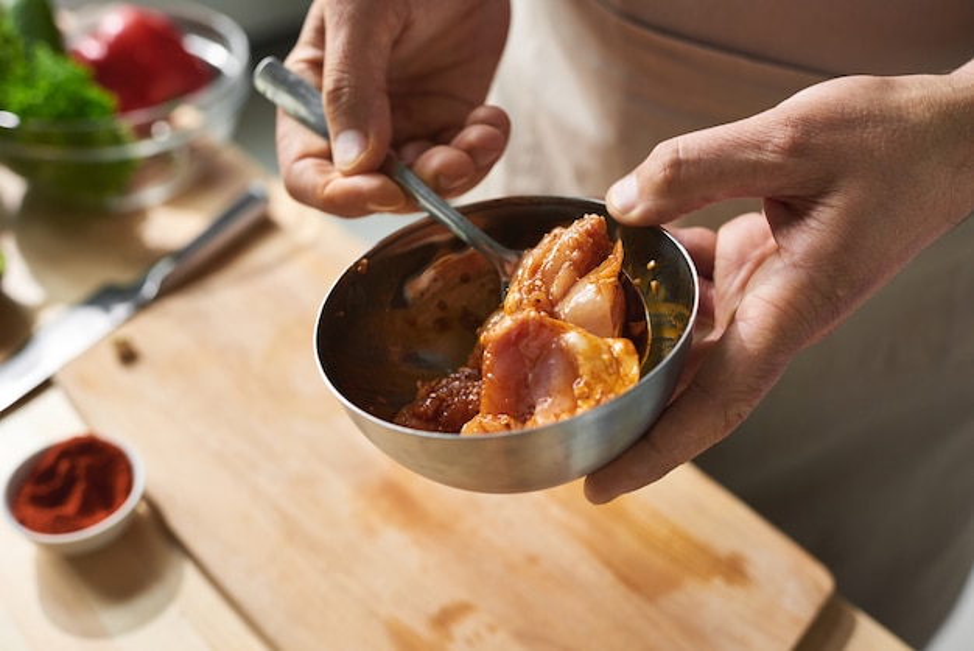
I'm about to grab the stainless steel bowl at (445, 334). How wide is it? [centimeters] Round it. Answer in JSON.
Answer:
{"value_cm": 13}
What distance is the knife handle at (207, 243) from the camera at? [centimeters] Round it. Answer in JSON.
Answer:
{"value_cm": 73}
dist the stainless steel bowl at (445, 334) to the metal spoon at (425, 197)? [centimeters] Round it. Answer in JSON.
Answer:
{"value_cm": 5}
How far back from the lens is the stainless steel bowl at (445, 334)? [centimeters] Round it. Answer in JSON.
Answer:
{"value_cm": 55}
